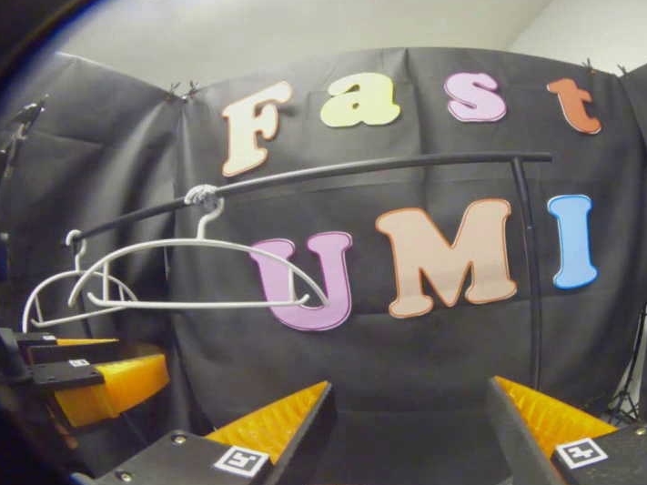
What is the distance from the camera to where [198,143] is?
927 mm

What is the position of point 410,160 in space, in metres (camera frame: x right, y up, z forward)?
(0.111, 0.127, 0.366)

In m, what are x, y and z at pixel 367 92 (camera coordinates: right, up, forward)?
(0.101, 0.540, 0.805)

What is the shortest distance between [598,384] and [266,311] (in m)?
1.127

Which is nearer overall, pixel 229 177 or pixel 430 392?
pixel 430 392

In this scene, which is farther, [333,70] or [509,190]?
[333,70]

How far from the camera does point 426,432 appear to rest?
0.660 m

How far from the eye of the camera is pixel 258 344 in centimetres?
80.2

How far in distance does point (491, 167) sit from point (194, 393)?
1.248m

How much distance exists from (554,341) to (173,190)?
1305 millimetres

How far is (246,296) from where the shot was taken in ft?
2.722

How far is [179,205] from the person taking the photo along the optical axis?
407 millimetres

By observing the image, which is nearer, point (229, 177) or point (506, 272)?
point (506, 272)

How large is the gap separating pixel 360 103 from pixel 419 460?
130.7 cm

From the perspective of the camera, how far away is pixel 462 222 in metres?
0.674

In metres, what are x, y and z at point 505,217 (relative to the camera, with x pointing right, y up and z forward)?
(0.464, 0.082, 0.646)

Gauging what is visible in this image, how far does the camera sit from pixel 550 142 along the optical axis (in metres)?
0.639

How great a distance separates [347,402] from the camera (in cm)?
72.5

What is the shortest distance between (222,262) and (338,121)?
0.581m

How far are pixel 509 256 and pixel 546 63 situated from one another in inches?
35.71

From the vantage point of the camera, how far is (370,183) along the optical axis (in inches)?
29.34
